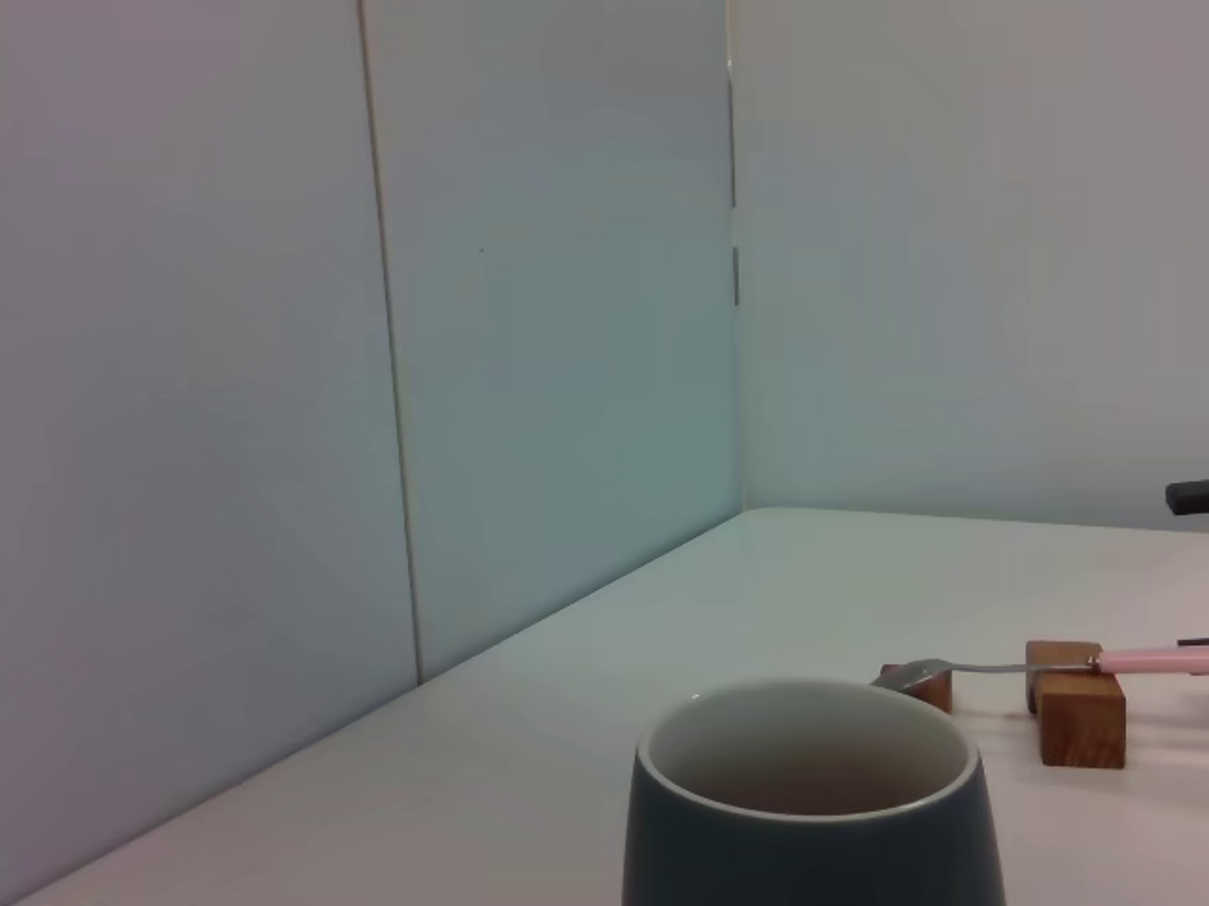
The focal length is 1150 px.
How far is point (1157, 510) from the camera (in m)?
0.78
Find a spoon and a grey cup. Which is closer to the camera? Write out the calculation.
Spoon: pixel (920, 671), depth ≈ 49.6 cm
Grey cup: pixel (796, 791), depth ≈ 30.2 cm
Compare the depths: 30.2 < 49.6
Answer: grey cup
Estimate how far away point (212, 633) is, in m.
0.47
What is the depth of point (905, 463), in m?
0.85
